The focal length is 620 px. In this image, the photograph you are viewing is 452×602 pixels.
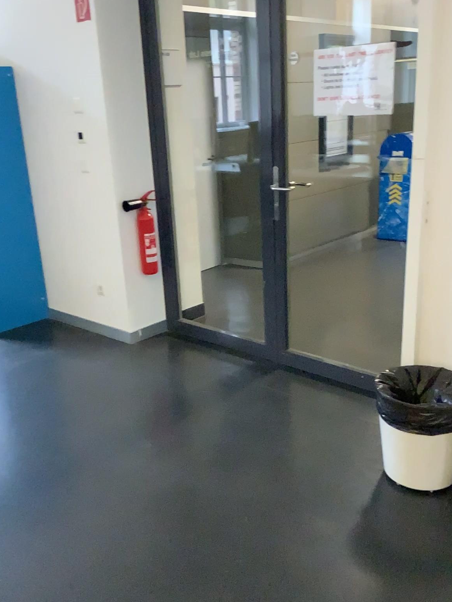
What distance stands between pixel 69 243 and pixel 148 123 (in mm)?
1020

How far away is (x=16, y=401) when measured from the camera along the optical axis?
3320 mm

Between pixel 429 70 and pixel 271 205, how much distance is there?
1.22 metres

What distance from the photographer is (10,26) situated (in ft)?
13.4

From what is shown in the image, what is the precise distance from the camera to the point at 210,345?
3.90 meters

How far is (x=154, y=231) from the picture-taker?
158 inches

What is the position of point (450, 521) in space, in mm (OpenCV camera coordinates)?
(807, 793, 2231)

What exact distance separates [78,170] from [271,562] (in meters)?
2.80

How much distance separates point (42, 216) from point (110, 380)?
150 cm

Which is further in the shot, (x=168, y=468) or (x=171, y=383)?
(x=171, y=383)

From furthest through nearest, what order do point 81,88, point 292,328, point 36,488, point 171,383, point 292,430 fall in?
1. point 292,328
2. point 81,88
3. point 171,383
4. point 292,430
5. point 36,488

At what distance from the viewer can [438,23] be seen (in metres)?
2.29

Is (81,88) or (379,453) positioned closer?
(379,453)

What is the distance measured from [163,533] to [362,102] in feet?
6.85

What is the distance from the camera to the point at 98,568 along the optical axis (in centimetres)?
209

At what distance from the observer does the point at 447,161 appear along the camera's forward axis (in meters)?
2.39

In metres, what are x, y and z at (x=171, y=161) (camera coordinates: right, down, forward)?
(-0.35, -0.89, 4.00)

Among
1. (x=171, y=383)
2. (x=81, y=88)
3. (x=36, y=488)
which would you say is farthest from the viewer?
(x=81, y=88)

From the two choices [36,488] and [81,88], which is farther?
[81,88]

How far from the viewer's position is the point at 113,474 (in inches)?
103

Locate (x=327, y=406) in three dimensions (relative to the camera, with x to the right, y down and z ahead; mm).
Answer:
(504, 530, 3100)

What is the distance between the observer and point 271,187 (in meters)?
3.38

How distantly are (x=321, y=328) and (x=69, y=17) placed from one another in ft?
7.98
